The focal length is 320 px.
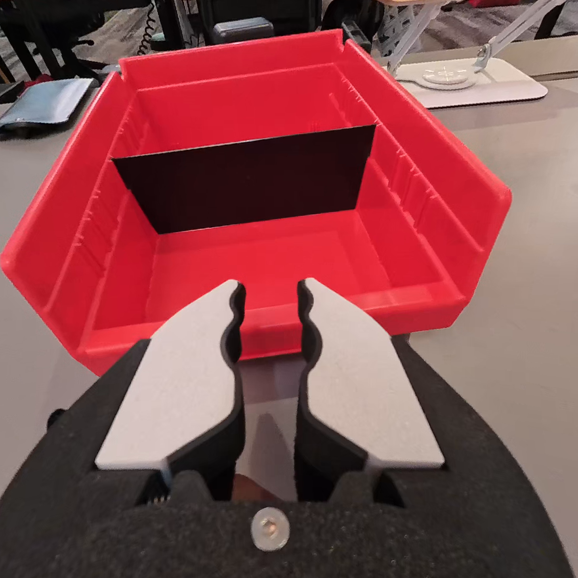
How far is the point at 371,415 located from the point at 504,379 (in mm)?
166

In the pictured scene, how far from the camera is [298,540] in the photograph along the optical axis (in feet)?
0.150

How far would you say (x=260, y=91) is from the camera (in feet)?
1.109

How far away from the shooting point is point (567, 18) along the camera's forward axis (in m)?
3.050

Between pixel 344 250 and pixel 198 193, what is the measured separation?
128 millimetres

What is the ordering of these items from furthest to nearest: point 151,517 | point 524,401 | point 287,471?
point 524,401
point 287,471
point 151,517

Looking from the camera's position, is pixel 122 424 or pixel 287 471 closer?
pixel 122 424

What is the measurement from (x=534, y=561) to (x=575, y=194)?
36.2cm

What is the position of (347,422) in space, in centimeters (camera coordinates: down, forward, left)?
(2.9, 6.8, -1.2)

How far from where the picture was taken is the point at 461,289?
6.58 inches

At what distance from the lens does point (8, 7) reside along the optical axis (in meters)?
1.817

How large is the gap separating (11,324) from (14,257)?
0.505 feet

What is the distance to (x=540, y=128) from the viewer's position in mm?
393

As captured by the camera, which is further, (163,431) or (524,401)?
(524,401)

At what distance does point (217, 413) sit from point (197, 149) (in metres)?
0.216

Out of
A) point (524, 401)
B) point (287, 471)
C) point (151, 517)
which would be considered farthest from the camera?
point (524, 401)

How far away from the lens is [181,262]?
0.876 ft

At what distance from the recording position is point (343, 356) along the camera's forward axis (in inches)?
3.42

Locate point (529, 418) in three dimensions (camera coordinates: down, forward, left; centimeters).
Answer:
(7.2, 17.7, -13.1)

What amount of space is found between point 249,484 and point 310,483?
0.103 ft

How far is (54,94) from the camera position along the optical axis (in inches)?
20.30

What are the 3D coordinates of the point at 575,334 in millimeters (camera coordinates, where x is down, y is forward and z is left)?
(30, 211, -182)
